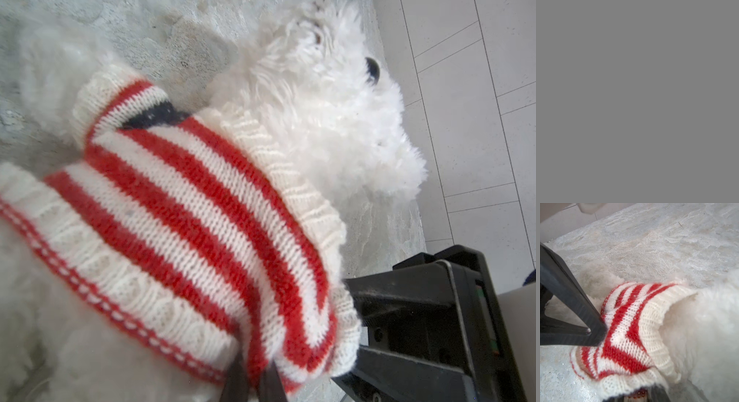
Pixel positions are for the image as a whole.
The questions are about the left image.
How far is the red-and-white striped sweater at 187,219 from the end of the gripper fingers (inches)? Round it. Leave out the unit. 2
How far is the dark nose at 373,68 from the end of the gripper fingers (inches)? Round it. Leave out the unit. 6
